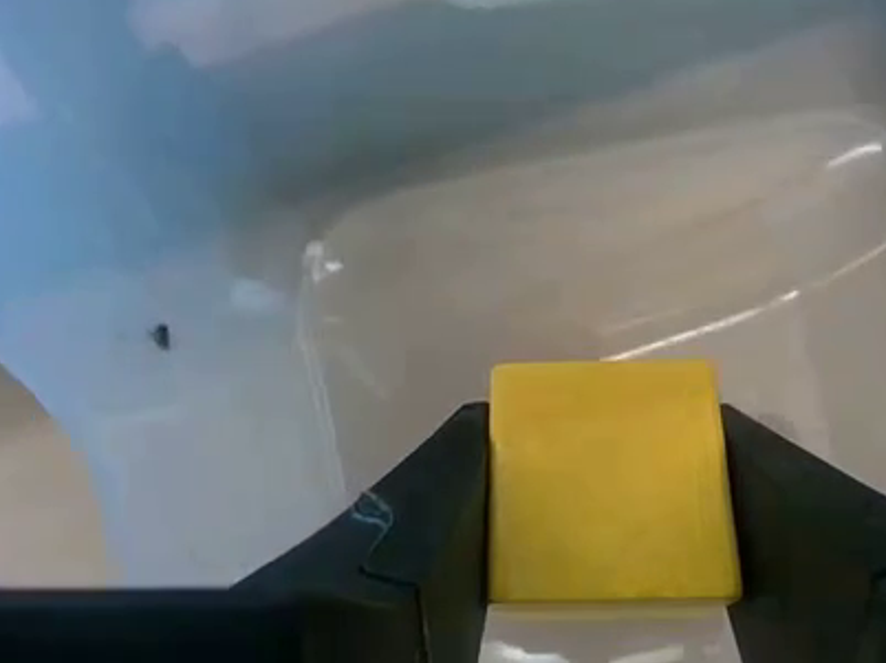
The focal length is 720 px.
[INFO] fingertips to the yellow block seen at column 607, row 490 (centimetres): 2.4
